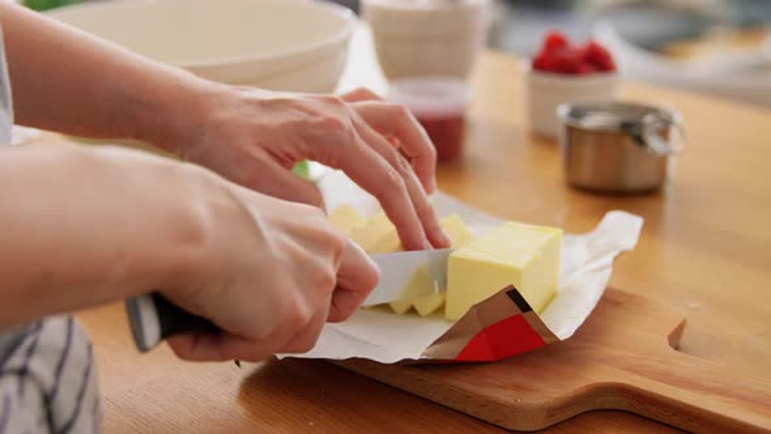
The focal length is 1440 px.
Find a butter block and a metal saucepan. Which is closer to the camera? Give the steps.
Butter block: at (505, 267), depth ≈ 91.0 cm
Metal saucepan: at (618, 145), depth ≈ 115.1 cm
Depths: 91.0 < 115.1
Closer to the camera: butter block
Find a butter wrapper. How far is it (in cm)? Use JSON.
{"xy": [493, 313], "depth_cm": 85.2}
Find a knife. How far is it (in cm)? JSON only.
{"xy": [390, 288], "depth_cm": 90.7}
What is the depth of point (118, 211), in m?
0.662
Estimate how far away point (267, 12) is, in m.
1.244
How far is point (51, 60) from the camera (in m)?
0.896
